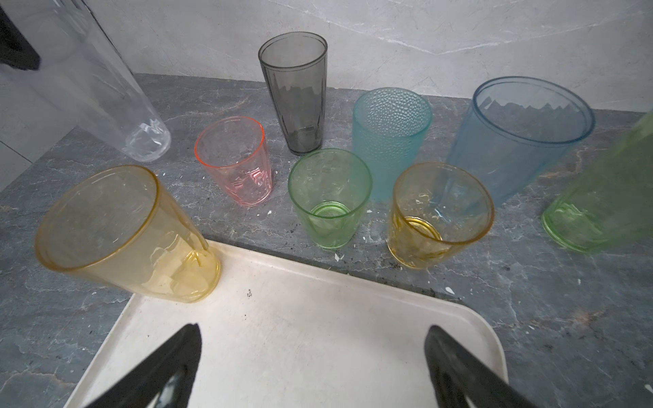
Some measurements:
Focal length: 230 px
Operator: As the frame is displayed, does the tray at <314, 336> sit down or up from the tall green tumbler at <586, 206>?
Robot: Down
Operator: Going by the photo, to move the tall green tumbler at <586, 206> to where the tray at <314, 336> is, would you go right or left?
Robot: Left
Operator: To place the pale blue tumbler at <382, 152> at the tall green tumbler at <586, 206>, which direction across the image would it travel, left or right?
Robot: Right
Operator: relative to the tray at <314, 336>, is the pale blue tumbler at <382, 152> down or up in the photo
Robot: Up
